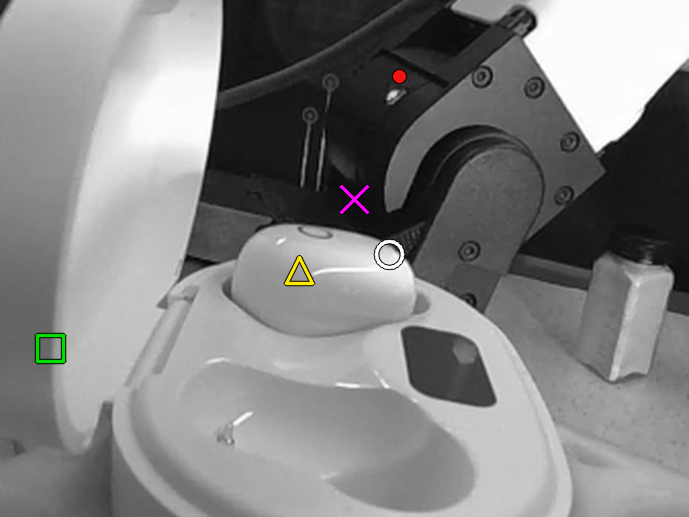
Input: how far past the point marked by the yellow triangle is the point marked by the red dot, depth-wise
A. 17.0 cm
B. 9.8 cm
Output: A
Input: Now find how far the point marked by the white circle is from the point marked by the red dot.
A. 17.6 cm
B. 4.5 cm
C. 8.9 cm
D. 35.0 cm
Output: A
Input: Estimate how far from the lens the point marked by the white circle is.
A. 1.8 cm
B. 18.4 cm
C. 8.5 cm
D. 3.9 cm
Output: C
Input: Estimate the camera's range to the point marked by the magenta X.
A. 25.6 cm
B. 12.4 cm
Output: A
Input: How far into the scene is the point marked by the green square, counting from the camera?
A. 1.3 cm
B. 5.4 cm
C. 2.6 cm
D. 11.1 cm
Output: B
